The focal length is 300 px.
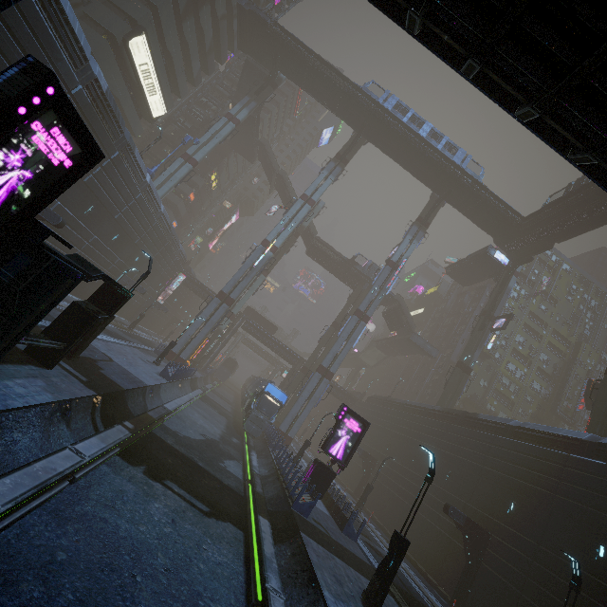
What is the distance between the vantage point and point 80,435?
10.2m

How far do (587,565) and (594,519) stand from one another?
234 cm

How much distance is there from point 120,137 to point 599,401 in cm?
4445

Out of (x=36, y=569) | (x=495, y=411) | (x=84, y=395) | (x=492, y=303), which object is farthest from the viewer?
(x=495, y=411)

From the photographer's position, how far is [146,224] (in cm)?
3453

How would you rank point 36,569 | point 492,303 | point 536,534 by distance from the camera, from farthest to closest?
point 492,303 > point 536,534 > point 36,569

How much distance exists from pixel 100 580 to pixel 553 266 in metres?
81.7

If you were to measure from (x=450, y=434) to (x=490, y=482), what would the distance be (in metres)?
6.66

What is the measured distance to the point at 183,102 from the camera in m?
55.4

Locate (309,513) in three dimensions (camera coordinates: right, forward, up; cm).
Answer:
(31, 1527, -1057)

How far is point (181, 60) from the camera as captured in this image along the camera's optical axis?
39.3 metres

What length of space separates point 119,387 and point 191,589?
945 centimetres

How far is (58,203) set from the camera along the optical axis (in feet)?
75.0

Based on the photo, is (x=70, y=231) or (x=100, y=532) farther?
(x=70, y=231)

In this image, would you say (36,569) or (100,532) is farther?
(100,532)

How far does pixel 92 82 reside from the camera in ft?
65.2

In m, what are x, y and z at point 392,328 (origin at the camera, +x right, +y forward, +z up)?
(16.55, 56.66, -4.69)

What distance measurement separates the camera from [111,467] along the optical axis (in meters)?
10.1

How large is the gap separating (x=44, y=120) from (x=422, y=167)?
46.5 metres

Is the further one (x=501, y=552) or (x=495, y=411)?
(x=495, y=411)

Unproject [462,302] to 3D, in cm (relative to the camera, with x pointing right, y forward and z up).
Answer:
(3556, 6794, 32)

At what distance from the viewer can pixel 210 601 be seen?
301 inches

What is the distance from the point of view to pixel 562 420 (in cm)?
5456
